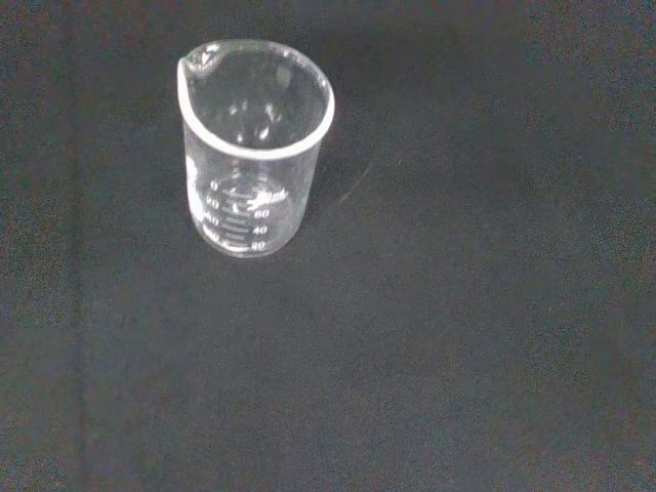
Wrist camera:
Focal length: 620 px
> From the camera, how far is point (133, 139), in cm? Just the number.
29.7
> How long would a straight line from point (147, 321) to point (297, 429) be, in cm? Just the number.
7.5
> Can you measure point (289, 232) to point (121, 448), in cm? Just the number.
10.8
> Point (289, 232) is how far from the camera, in cm? Just the number.
27.4
